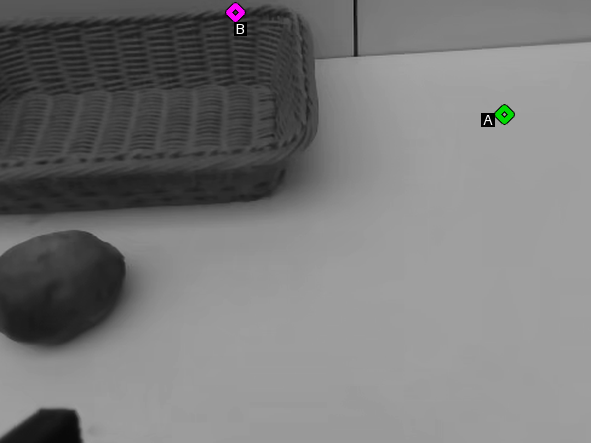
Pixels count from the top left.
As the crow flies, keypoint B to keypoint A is 23.6 centimetres.
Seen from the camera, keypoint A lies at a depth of 60.2 centimetres.
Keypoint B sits 61.0 centimetres from the camera.
